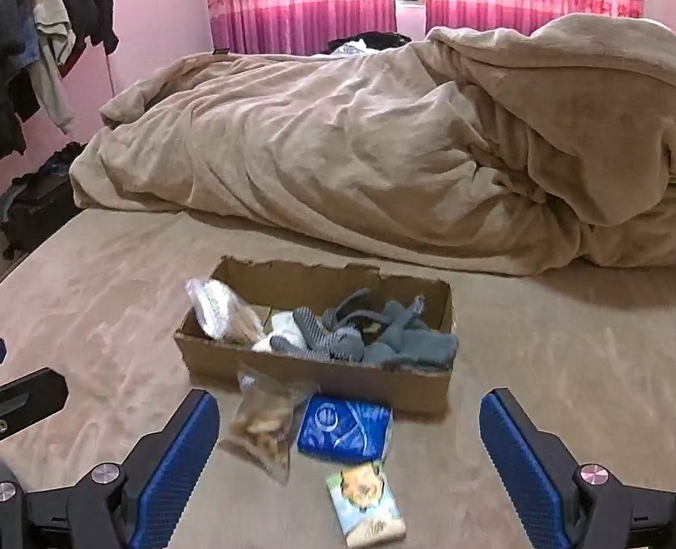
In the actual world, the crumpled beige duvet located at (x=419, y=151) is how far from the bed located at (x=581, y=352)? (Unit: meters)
roughly 0.311 m
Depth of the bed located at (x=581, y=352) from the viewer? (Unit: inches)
It's about 15.3 in away.
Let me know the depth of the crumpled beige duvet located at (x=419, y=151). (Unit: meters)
Estimated at 0.468 m.
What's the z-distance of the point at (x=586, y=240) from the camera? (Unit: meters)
Estimated at 0.485 m.
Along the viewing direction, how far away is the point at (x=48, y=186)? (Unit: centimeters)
129.8 cm from the camera.
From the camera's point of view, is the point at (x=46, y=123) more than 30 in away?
Yep.
